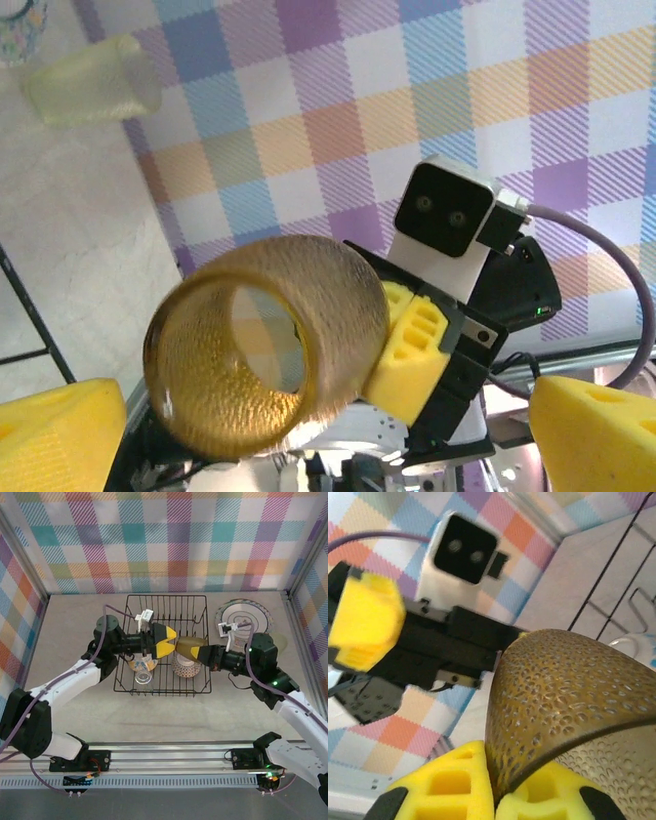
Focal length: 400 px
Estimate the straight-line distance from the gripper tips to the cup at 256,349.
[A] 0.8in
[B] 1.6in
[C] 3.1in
[B]
